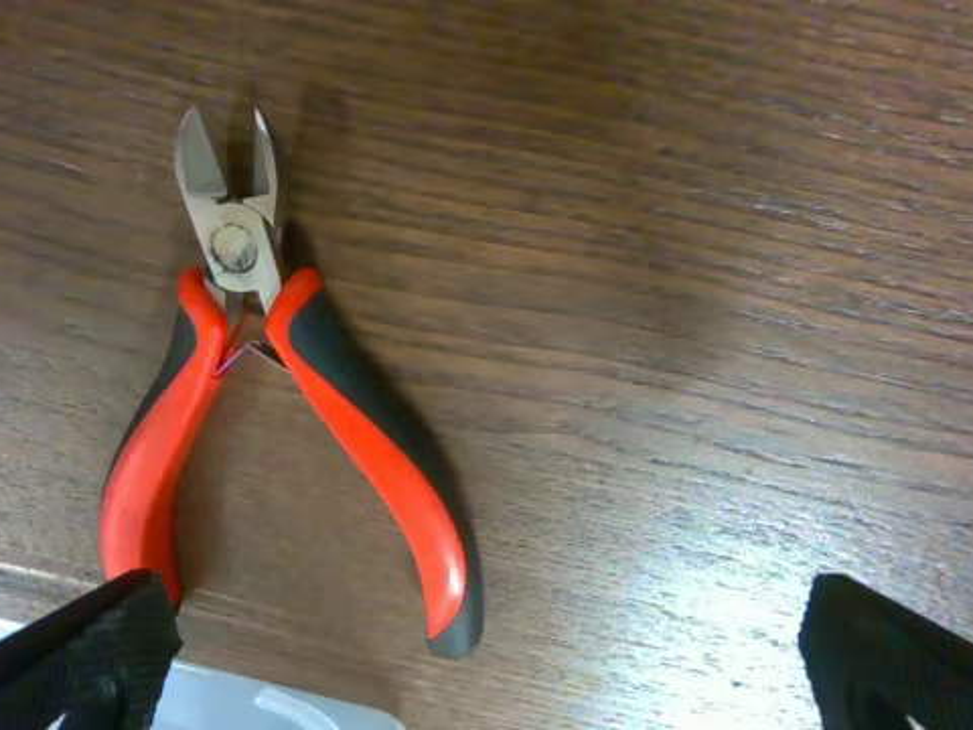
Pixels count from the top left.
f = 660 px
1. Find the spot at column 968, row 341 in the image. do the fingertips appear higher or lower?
lower
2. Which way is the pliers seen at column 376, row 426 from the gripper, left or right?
left
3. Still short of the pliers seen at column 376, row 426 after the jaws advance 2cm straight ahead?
yes
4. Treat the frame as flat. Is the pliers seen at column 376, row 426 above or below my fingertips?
above
